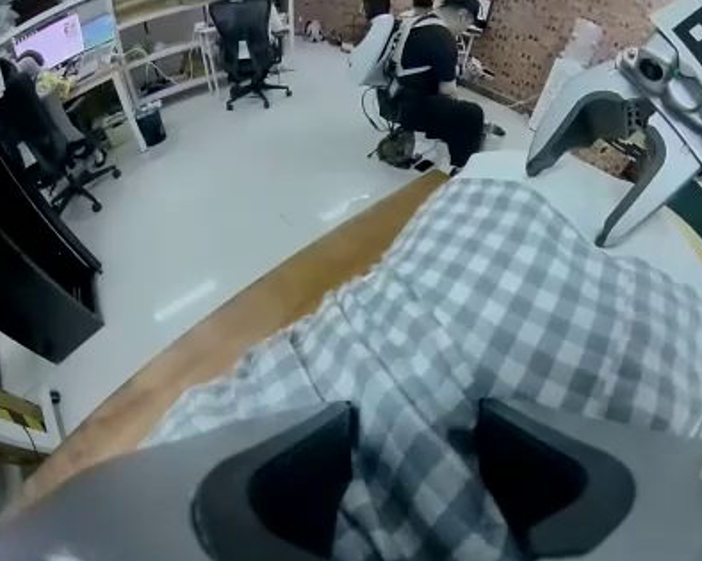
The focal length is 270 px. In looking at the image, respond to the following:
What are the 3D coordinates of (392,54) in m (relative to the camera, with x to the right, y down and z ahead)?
(0.159, -1.127, 1.094)

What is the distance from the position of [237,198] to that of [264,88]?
1.630 meters

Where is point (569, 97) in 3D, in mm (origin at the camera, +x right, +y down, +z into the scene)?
(160, -144, 139)

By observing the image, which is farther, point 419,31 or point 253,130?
point 253,130

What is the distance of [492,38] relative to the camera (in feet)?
7.283

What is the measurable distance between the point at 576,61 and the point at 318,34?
422.4 centimetres

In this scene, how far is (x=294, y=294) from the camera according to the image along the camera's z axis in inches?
13.30

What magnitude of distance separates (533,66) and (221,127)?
325.4 centimetres

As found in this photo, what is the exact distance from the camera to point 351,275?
352 millimetres

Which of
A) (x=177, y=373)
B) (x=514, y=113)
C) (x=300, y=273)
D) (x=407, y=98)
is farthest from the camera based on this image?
(x=514, y=113)

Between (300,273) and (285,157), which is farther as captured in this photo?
(285,157)

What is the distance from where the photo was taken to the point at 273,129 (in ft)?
6.368

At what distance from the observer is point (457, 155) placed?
146.3cm

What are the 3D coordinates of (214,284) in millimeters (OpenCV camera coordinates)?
(-608, 17, 1184)

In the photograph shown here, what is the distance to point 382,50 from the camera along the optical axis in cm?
108.3

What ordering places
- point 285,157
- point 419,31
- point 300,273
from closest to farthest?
point 300,273 < point 419,31 < point 285,157

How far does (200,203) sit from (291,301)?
1.461 meters

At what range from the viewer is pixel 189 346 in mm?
299

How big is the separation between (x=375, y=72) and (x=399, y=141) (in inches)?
19.68

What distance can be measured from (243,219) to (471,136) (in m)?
1.339

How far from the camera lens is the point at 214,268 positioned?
123.1 cm

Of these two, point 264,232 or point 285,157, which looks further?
point 285,157

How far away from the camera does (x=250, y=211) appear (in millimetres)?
1437
